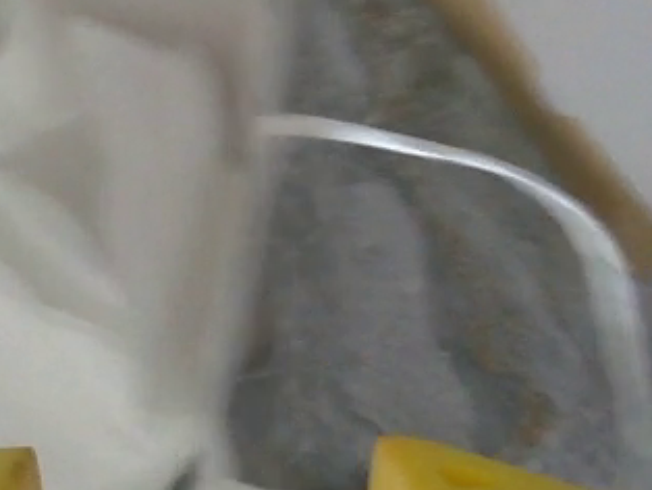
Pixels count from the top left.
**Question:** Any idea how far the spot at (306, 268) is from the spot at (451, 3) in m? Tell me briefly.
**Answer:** Looks like 0.179 meters.

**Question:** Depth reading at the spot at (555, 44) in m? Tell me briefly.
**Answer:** 0.477 meters.

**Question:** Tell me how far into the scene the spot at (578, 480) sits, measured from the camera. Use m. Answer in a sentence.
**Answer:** The camera is 0.460 meters from the spot at (578, 480).

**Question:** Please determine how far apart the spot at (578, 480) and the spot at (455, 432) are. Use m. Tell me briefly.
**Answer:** About 0.067 meters, straight-line.

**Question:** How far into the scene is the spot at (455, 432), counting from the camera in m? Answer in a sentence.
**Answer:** I'd estimate 0.455 meters.

